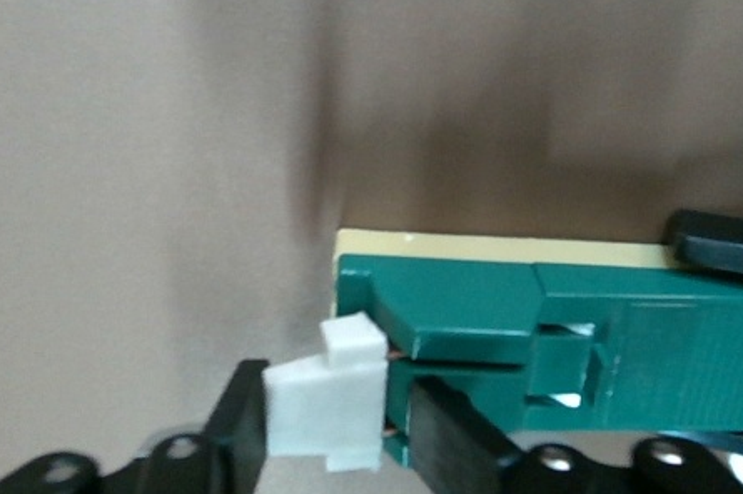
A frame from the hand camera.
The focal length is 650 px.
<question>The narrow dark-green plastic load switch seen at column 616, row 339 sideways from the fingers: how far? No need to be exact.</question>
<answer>right by 70 mm</answer>
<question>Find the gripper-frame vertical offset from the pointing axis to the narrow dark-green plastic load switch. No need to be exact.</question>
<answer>up by 15 mm</answer>
